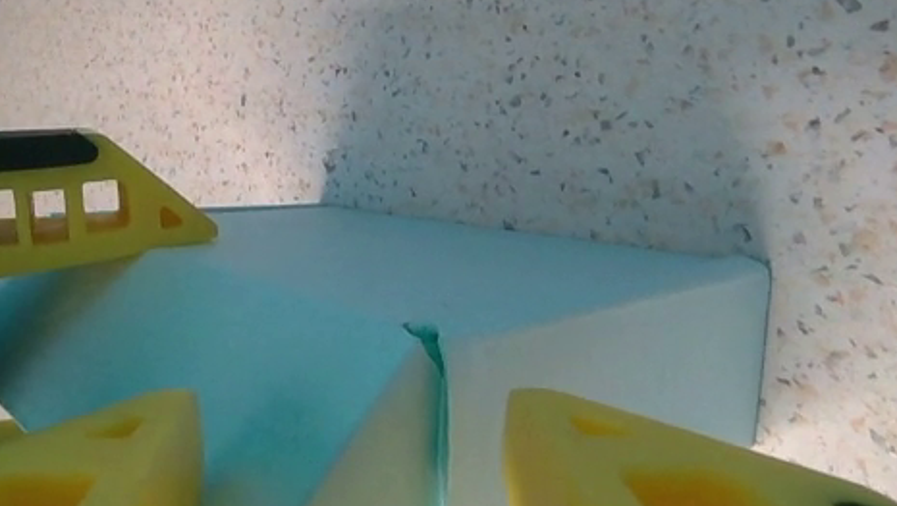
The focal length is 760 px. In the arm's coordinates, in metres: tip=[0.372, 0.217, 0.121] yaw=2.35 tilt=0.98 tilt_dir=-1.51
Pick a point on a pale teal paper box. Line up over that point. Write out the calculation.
Pale teal paper box: at (303, 333)
Going straight down, the gripper lands at: (353, 425)
Gap right in the image ≈ -0.018 m
Gap up in the image ≈ 0.009 m
Image right, in the arm's axes = (cos(yaw), sin(yaw)) = (cos(2.35), sin(2.35)) = (-0.703, 0.711)
Image up, in the arm's axes = (-sin(yaw), cos(yaw)) = (-0.711, -0.703)
Move = gap right × image right + gap up × image up = -0.018 × (-0.703, 0.711) + 0.009 × (-0.711, -0.703) = (0.006, -0.019) m
New position = tip + move = (0.372, 0.217) + (0.006, -0.019) = (0.378, 0.198) m
Distance to move = √(0.006² + (-0.019)²) = 0.01992 m
Lined up to begin with (within 0.02 m)? 0.01992 < 0.02, so yes
